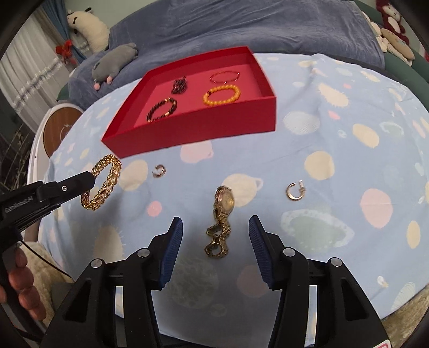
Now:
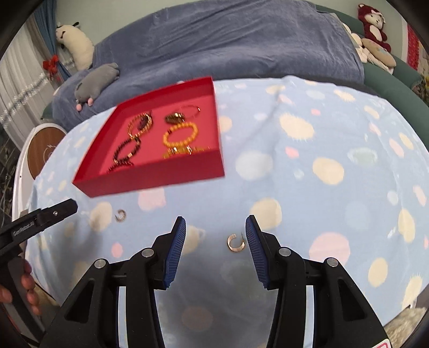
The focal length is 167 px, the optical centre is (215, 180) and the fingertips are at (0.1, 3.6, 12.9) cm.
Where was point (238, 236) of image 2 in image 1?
[297, 183]
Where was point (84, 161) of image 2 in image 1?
[114, 120]
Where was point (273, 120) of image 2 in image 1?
[312, 88]
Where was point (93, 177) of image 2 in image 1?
[127, 130]
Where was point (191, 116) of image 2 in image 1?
[231, 79]
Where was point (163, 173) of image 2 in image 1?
[209, 125]
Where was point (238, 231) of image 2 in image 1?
[297, 180]
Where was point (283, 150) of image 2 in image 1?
[325, 112]
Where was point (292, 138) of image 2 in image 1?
[331, 104]
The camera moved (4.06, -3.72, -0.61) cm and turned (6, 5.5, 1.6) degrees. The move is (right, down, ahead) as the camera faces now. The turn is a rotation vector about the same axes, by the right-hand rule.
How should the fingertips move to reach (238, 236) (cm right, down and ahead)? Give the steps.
Match in image 1: (297, 183)
Lens distortion: too large to triangulate
Depth by eye ~ 15.8 cm
Right of the camera ~ 2.3 cm
Down from the camera ~ 5.6 cm
From the fingertips = (right, down, depth) - fingertips = (2.3, 5.6, 15.8) - (0.1, 3.6, 12.9) = (2.2, 2.0, 2.9) cm
Between the fingers? no
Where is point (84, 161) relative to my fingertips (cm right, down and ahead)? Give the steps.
Match in image 1: (114, 120)
Lens distortion: too large to triangulate
Depth by eye ~ 22.7 cm
Right of the camera ~ -23.2 cm
Down from the camera ~ -3.4 cm
From the fingertips = (right, down, depth) - fingertips = (-23.2, -3.4, 22.7) - (0.1, 3.6, 12.9) = (-23.3, -7.0, 9.8) cm
Between the fingers? no
